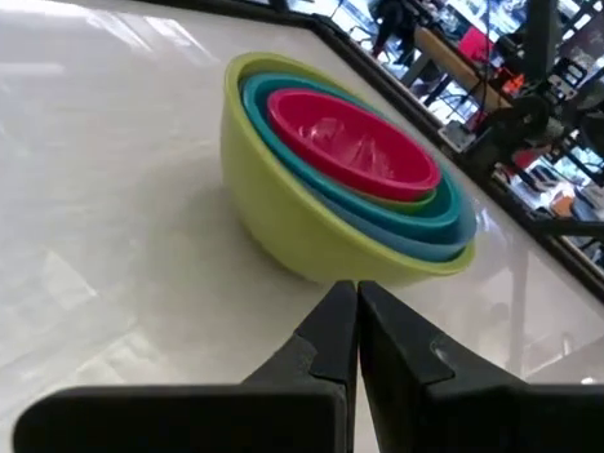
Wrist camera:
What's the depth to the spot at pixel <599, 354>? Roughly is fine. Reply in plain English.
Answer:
The distance from the camera to the spot at pixel <599, 354> comes out to 49 centimetres.
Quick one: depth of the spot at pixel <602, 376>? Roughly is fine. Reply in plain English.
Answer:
The camera is separated from the spot at pixel <602, 376> by 46 centimetres.
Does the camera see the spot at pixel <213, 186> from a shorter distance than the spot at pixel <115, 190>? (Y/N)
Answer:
N
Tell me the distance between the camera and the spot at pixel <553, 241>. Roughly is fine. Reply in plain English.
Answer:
The z-distance from the camera to the spot at pixel <553, 241> is 63 centimetres.
